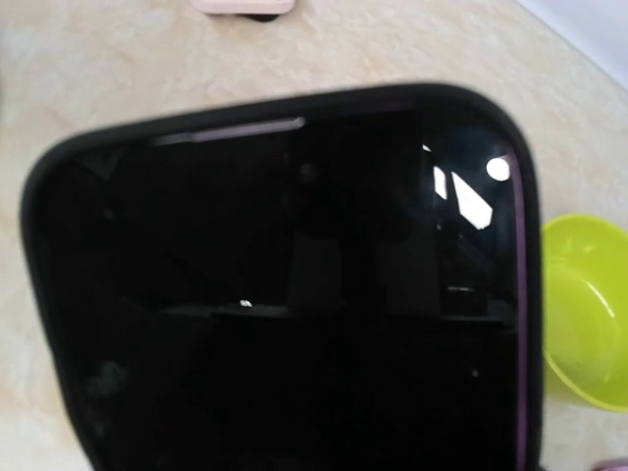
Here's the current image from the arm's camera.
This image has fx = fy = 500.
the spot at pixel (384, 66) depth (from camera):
35.9 centimeters
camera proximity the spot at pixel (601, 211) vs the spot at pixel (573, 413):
The spot at pixel (573, 413)
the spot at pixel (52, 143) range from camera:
27.0 centimeters
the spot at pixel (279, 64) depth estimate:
33.5 centimeters
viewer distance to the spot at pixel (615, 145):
38.8 centimeters
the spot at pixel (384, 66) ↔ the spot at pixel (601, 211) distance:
19.8 centimeters
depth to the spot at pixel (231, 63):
32.6 centimeters
